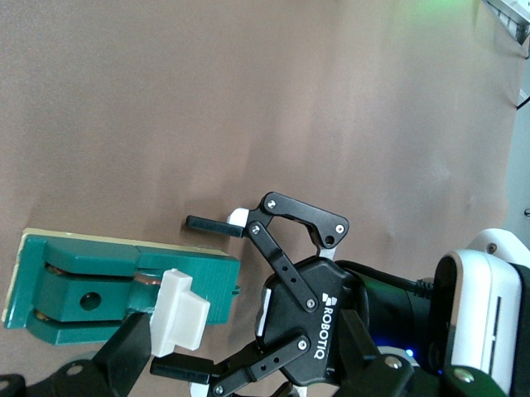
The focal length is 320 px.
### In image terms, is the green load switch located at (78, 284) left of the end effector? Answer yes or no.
Yes

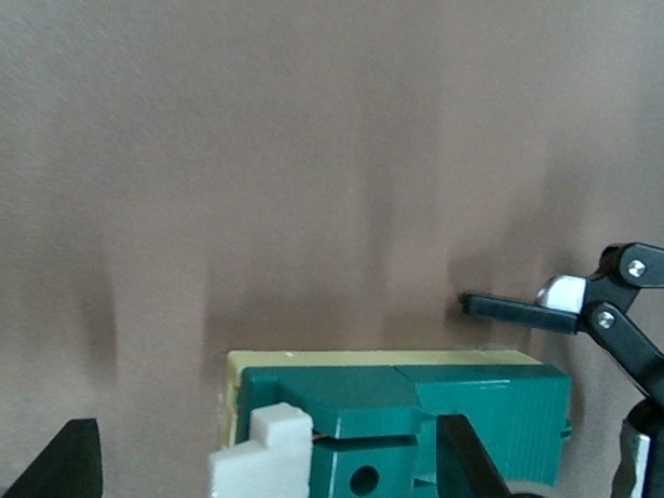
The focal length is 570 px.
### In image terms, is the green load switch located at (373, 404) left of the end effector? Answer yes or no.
No

